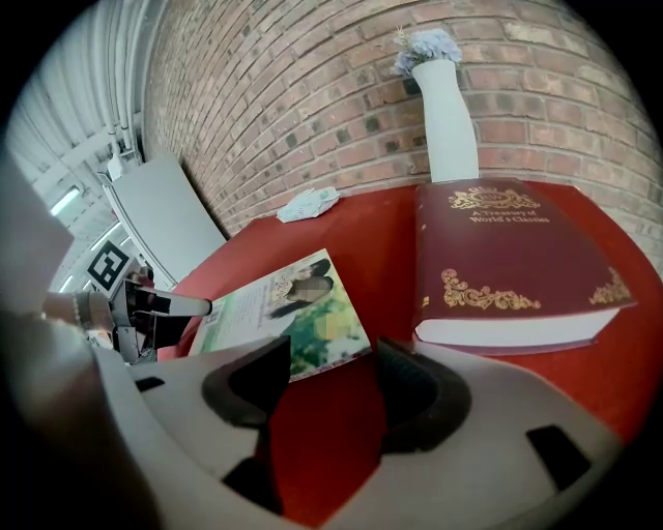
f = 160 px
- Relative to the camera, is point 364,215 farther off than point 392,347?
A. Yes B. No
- A
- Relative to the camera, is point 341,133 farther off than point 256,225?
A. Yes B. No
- B
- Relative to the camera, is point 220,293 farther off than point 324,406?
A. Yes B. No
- A
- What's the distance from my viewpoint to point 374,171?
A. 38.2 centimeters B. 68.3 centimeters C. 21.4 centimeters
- A
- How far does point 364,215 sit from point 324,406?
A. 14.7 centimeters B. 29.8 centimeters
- B
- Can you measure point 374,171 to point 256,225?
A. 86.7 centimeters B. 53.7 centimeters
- B
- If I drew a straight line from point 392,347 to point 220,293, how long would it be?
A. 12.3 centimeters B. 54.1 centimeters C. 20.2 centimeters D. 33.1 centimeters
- D
